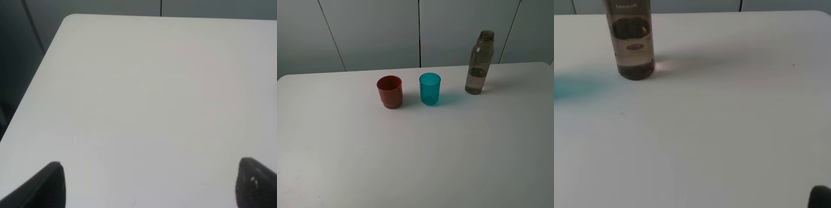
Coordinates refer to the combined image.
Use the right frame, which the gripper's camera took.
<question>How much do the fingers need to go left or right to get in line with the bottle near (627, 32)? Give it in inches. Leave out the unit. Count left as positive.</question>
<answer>1.8</answer>
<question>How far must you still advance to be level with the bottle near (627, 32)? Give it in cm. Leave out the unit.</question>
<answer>37.4</answer>
